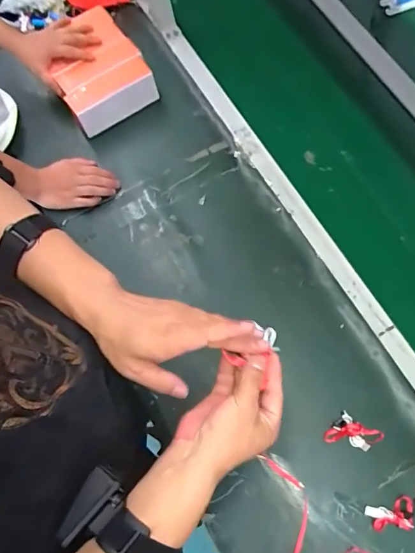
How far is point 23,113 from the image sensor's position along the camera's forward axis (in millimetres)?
1035

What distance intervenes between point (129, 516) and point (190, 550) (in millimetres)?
1029

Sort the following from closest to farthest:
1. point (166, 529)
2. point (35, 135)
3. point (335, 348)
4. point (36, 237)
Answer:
point (166, 529)
point (36, 237)
point (335, 348)
point (35, 135)

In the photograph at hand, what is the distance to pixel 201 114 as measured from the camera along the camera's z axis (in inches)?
37.88

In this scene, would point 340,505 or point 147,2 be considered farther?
point 147,2

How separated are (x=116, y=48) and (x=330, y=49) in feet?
1.55

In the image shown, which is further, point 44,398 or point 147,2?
point 147,2

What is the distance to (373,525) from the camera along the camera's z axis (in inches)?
22.31

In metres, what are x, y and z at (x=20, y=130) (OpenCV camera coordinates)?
(-0.388, -0.298, 1.025)

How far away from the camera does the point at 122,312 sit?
1.395 feet

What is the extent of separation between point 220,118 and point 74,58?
31.1 centimetres

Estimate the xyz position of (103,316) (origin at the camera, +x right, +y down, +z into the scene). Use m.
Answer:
(-0.098, 0.043, 0.424)

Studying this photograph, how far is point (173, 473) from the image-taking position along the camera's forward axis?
1.195ft

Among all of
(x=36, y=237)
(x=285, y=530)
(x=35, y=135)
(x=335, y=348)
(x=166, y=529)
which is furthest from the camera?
(x=35, y=135)

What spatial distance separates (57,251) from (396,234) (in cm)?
62.7

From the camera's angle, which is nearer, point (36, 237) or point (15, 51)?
point (36, 237)

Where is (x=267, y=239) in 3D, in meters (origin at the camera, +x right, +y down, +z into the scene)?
(0.119, -0.064, 0.810)

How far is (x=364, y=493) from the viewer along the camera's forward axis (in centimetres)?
59.4

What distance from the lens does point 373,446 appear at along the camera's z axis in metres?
0.62

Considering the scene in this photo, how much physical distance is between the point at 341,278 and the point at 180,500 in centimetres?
52.2

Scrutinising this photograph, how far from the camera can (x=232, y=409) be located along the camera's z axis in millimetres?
386

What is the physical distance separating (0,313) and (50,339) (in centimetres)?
4.9

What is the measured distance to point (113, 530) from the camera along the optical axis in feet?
1.12
